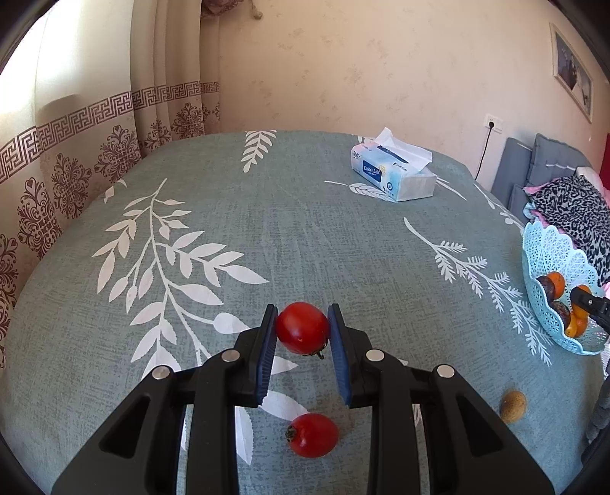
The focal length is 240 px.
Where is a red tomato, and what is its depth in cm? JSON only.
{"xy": [302, 327], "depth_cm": 10.7}
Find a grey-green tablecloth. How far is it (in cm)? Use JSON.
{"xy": [305, 229], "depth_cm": 25.9}
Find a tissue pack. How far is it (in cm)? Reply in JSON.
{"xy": [395, 172], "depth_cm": 29.9}
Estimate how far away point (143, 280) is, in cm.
18.8
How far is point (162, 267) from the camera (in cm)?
20.3
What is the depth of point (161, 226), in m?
0.244
